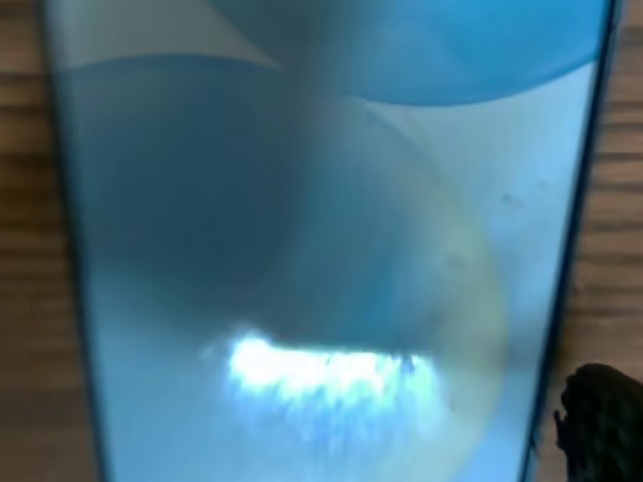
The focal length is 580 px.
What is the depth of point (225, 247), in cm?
9.3
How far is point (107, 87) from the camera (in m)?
0.086
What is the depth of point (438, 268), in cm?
9.4
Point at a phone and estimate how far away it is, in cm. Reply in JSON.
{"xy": [326, 85], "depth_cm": 8.5}
